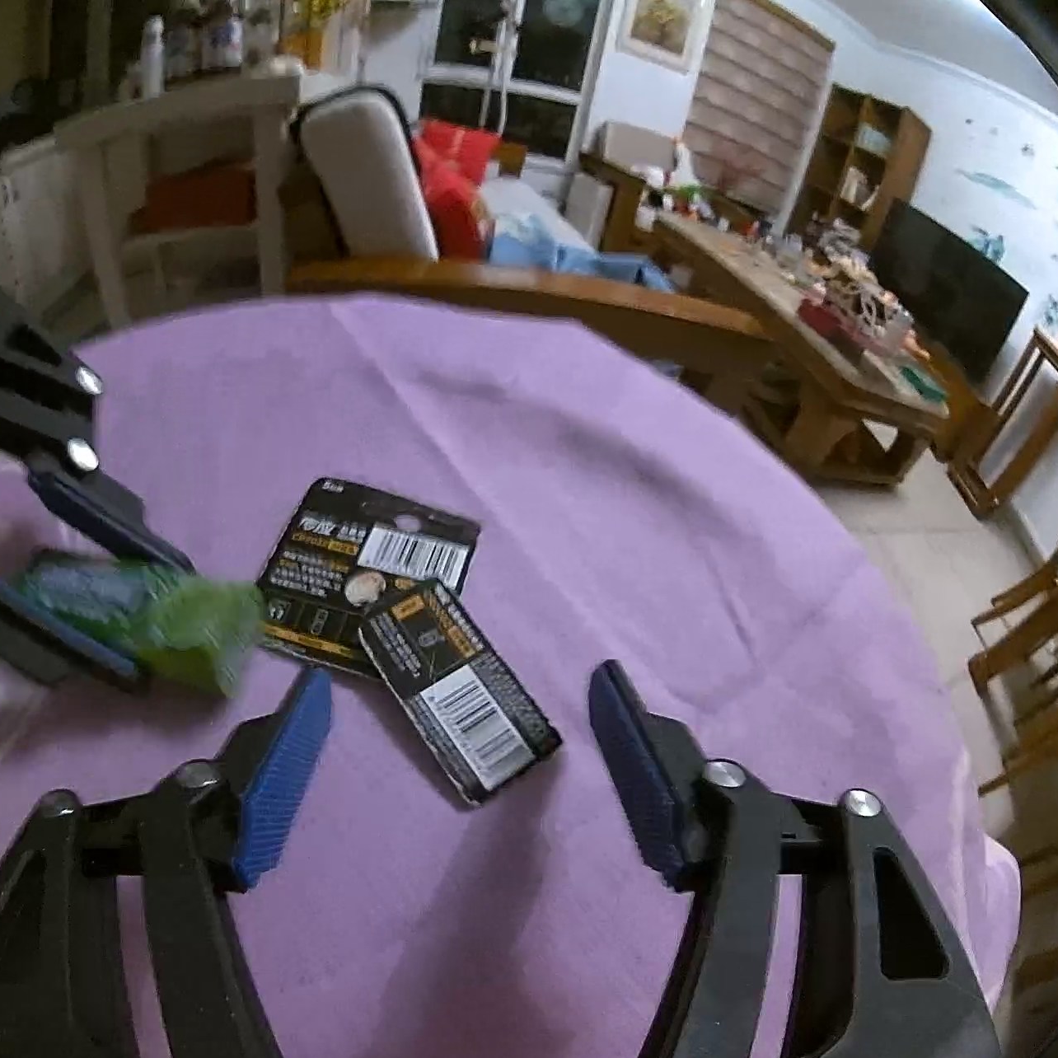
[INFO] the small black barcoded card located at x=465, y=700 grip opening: 0.03 m
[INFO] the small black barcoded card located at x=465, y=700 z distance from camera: 0.14 m
